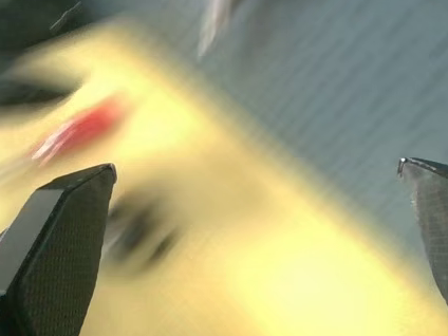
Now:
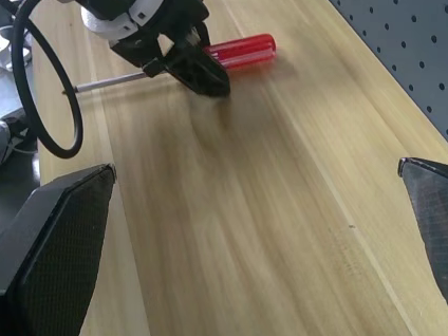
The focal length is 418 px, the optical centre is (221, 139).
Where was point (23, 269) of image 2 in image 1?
on the gripper
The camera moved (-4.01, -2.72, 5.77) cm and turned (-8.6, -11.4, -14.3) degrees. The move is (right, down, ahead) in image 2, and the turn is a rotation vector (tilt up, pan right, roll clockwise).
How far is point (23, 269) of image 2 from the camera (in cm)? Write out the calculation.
Match in image 1: it moves with the camera, so can't triangulate
Depth: about 6.2 cm
